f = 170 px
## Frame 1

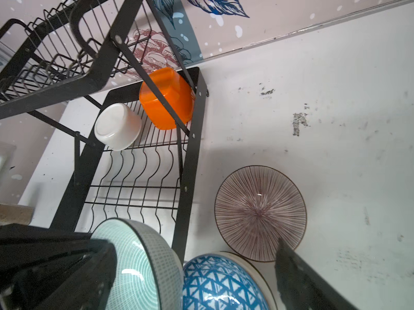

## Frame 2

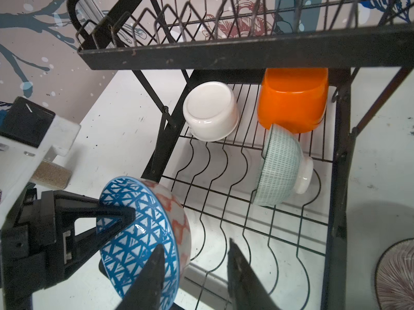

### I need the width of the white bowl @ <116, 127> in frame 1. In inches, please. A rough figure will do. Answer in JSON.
{"value_in": 4}

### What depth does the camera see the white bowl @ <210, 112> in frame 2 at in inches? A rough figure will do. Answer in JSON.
{"value_in": 12}

